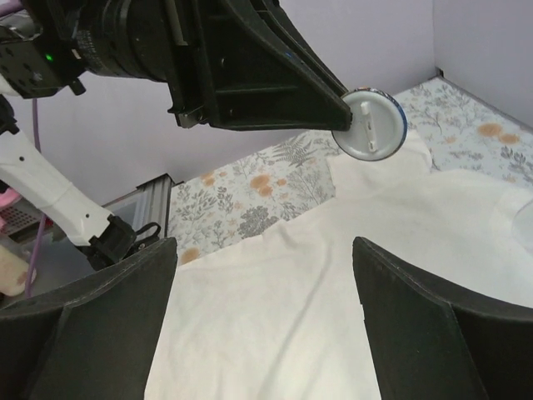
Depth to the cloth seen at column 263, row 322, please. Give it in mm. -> 476
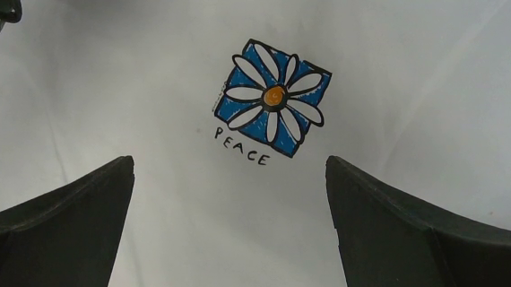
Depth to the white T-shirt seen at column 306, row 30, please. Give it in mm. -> 251
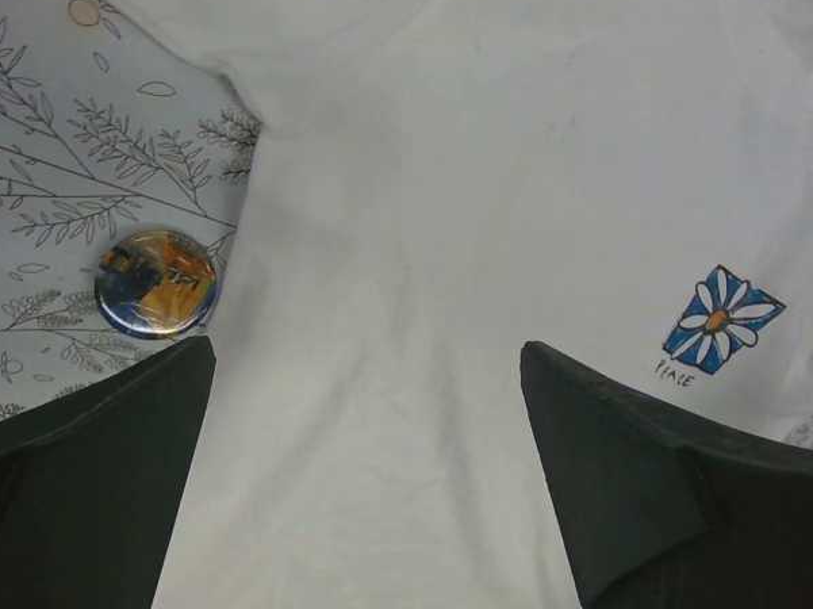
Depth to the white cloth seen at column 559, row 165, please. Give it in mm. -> 259
